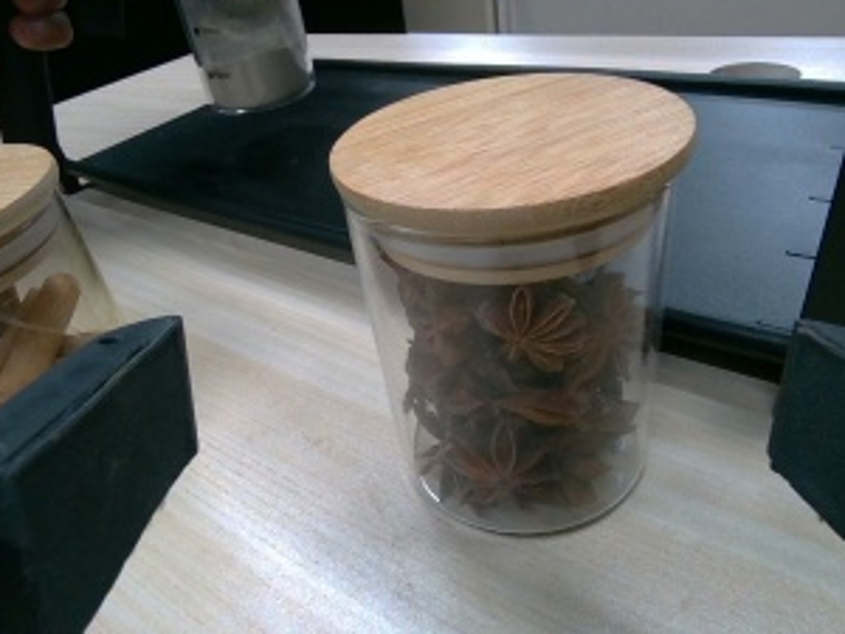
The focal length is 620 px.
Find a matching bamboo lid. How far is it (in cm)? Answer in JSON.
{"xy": [511, 156], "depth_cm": 12.2}
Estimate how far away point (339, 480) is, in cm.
17.4
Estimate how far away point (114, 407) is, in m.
0.073
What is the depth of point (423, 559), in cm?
15.2
